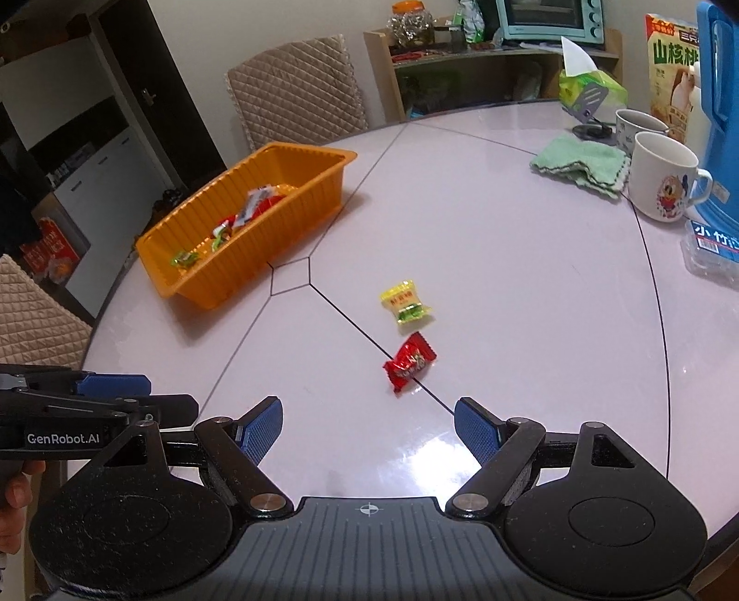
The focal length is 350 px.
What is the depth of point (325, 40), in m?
0.848
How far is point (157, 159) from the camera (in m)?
2.444
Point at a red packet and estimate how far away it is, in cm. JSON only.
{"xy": [410, 362], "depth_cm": 24.2}
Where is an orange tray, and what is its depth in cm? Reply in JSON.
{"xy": [296, 217], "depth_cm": 38.1}
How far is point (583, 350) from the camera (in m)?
0.229
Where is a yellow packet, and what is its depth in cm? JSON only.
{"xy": [407, 305], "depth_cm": 28.3}
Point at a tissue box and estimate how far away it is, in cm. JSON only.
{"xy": [572, 83], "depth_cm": 44.3}
